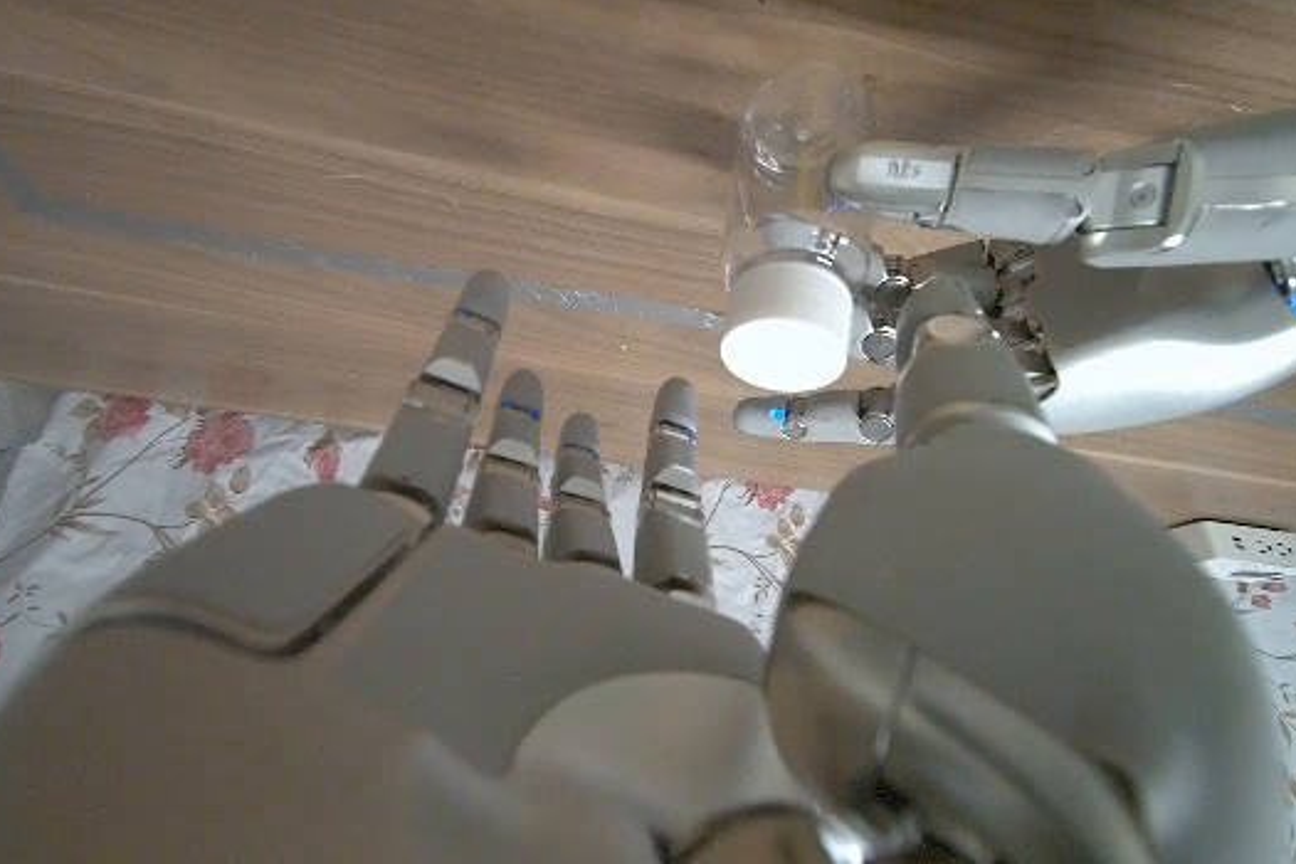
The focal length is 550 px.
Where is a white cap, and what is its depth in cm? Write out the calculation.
Position in the image: (791, 309)
Edge pixels: (728, 316), (848, 335)
Apparent size = sqrt((848 - 728)**2 + (335 - 316)**2) = 121 px
True size ~ 3.3 cm
Distance = focal length * true size / apparent size = 550 * 3.3 / 121 = 15.0 cm
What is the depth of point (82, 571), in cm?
47.1
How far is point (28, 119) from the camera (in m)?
0.27
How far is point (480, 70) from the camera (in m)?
0.24
